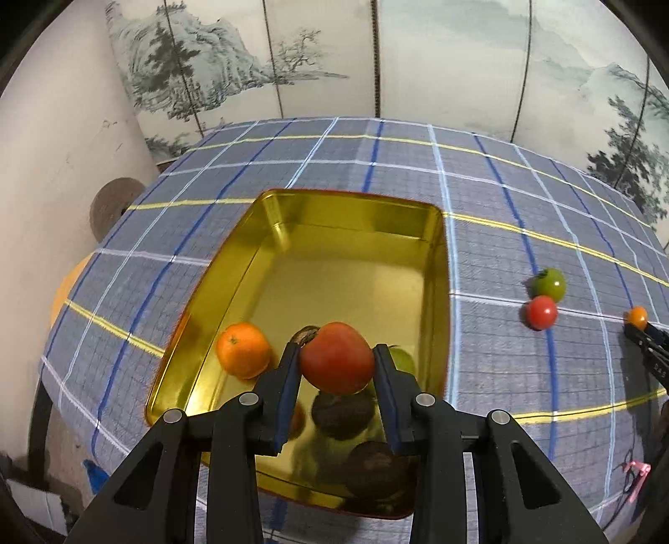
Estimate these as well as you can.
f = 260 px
The estimated depth of the round orange mandarin located at (243,349) from the camera is 0.163 m.
The gold rectangular metal tin located at (267,268) is at a depth of 0.242 m.
The direct distance between point (132,320) and the round orange mandarin located at (243,349) works out to 0.172 m.
Point (423,179) lies at roughly 0.322 m from the camera.
The depth at point (507,313) is 0.195 m.
Point (338,478) is at a depth of 0.134 m.
